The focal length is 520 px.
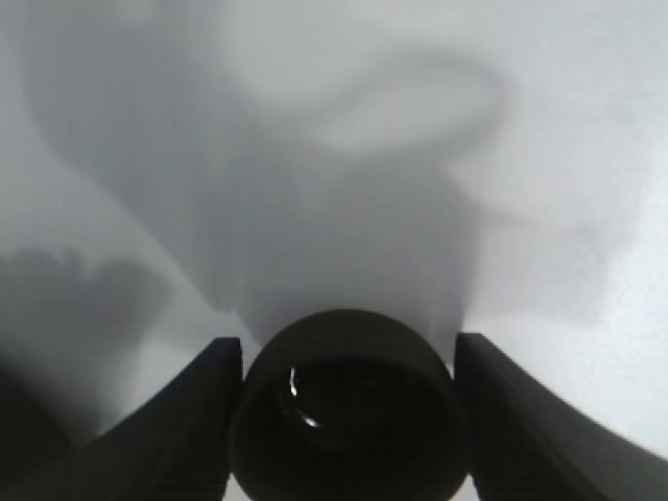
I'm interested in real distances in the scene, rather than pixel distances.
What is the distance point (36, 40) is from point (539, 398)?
5.00 inches

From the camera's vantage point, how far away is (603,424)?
0.14m

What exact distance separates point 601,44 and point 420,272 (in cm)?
6.1

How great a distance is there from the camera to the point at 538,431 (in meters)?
0.08

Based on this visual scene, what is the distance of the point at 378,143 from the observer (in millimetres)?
117

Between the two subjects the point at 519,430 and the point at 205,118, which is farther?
the point at 205,118

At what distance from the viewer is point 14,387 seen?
155mm

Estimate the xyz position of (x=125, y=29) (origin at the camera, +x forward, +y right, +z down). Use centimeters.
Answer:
(11.5, -4.6, -4.4)

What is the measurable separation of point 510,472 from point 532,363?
0.07m

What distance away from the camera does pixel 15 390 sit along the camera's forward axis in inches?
6.10

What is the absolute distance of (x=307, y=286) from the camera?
0.13 metres

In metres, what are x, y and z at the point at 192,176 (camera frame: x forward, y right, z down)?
(0.124, -0.034, -0.013)

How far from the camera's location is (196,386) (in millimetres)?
93

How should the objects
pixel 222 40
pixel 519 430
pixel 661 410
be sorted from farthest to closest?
pixel 661 410
pixel 222 40
pixel 519 430

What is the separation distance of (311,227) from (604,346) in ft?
0.25

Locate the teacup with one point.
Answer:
[350, 412]

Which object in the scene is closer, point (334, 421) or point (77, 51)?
point (77, 51)

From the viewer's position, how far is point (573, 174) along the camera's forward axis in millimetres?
114
